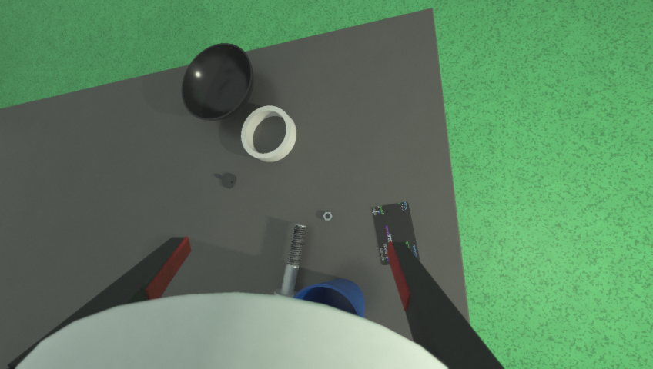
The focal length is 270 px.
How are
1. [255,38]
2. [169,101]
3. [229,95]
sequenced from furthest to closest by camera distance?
[255,38]
[169,101]
[229,95]

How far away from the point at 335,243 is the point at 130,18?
2007 millimetres

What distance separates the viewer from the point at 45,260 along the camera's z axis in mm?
579

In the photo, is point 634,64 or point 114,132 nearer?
point 114,132

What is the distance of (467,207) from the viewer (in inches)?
38.00

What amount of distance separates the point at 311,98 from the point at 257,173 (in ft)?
0.527

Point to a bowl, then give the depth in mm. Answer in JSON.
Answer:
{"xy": [218, 82], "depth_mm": 521}

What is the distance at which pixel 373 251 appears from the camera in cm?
40.0

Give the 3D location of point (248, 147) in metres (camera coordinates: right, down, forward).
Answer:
(-0.133, -0.064, 0.458)

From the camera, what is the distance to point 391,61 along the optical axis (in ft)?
1.439

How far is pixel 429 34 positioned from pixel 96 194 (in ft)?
2.339

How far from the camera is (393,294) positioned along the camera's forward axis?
38.3 centimetres

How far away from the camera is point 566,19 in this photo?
973 millimetres

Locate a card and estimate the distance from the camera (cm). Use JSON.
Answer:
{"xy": [393, 227], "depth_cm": 39.6}

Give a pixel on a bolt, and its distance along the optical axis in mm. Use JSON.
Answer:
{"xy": [292, 263], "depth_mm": 402}

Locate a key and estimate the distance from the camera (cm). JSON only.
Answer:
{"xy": [227, 180], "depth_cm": 48.4}

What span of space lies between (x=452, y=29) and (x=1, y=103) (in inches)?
110.83

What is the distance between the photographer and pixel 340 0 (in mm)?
1240

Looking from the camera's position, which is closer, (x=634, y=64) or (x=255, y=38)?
(x=634, y=64)

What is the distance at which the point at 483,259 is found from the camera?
92.6 cm

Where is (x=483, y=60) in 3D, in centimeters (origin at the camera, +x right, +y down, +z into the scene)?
(59.9, -47.5, 102.9)

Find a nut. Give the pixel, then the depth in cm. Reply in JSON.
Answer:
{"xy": [329, 218], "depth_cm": 41.8}
